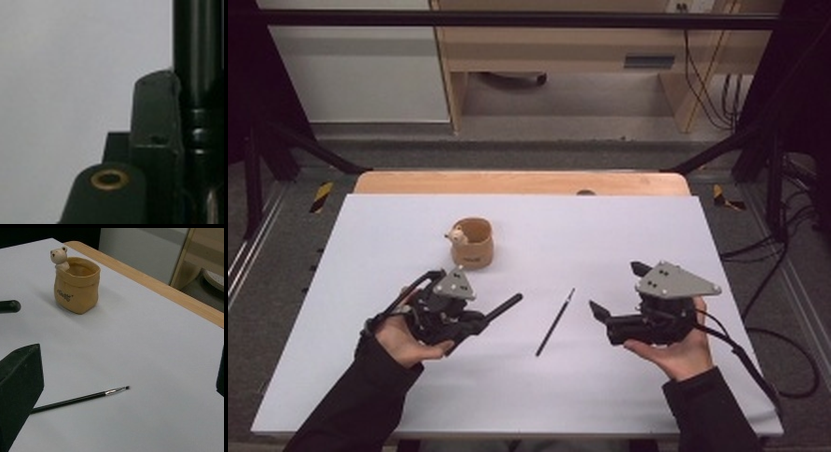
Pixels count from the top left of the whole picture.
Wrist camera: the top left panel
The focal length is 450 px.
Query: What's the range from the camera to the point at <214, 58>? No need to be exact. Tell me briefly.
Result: Maybe 87 millimetres.
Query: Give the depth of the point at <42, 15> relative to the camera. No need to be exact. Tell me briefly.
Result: About 221 millimetres.
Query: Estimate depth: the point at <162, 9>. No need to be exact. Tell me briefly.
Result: 217 millimetres or so.
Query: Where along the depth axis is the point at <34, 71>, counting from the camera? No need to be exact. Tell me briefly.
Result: Estimated at 213 millimetres.
